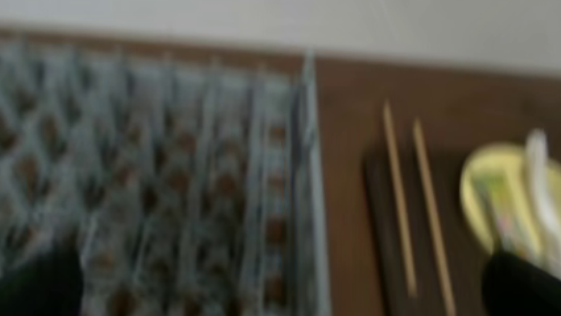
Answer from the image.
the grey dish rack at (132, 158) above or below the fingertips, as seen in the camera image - above
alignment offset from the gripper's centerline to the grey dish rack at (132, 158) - left by 16.8 cm, down by 18.1 cm
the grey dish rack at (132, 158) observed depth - 47.4 cm
